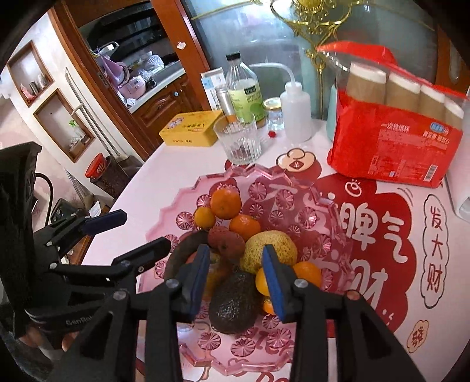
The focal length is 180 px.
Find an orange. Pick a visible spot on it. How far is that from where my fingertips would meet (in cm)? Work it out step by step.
Where the fingertips would meet: at (237, 251), depth ≈ 12.9 cm
Orange: at (226, 202), depth ≈ 24.8 cm
Forward = object depth - fingertip depth = 24.8 - 12.9 = 11.9 cm
Right of the fingertips ≈ -1.4 cm
Down from the fingertips ≈ -3.6 cm
Distance = √(forward² + right² + down²) = √(11.9² + (-1.4)² + (-3.6)²) = 12.5 cm
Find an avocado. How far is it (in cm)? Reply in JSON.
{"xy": [234, 306], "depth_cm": 16.5}
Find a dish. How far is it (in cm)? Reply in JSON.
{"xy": [296, 211], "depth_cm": 23.7}
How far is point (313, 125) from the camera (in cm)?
37.9
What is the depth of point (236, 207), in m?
0.25
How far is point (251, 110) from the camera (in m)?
0.37
